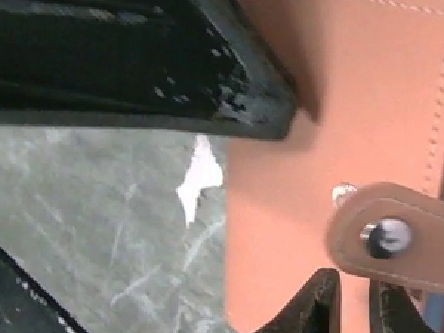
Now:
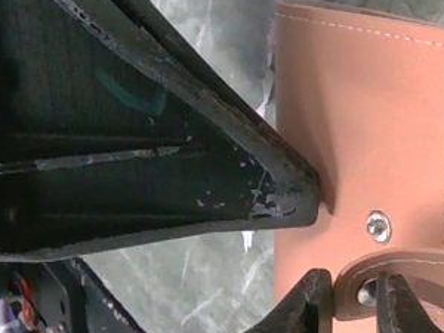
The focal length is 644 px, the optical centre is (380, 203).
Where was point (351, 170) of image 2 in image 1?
[321, 138]
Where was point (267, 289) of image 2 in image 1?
[211, 265]
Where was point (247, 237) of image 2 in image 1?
[190, 209]
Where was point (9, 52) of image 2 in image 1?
moved
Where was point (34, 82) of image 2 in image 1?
moved
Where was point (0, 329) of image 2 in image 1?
out of view
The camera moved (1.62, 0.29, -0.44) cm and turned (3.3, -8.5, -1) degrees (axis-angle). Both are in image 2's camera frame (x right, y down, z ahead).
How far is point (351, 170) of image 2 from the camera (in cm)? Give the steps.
In image 1: (321, 138)
Lens distortion: small
With the camera's turn undone = (321, 138) rotated by (-3.3, 8.5, 1) degrees = (418, 175)
Disparity in x = 418 - 351 = 67 px
Pixels from centre = 418 - 380 = 38 px
Depth = (focal length · move right - pixels from centre · move ahead) / disparity = (644 · 1.62 - 38 · (-0.44)) / 67 = (1043.28 - (-16.72)) / 67 = 1060 / 67 = 15.8 cm
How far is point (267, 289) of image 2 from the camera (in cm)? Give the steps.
In image 1: (211, 265)
Lens distortion: small
With the camera's turn undone = (211, 265) rotated by (-3.3, 8.5, 1) degrees = (308, 298)
Disparity in x = 308 - 267 = 41 px
Pixels from centre = 308 - 380 = -72 px
Depth = (focal length · move right - pixels from centre · move ahead) / disparity = (644 · 1.62 - (-72) · (-0.44)) / 41 = (1043.28 - 31.68) / 41 = 1011.6 / 41 = 24.7 cm
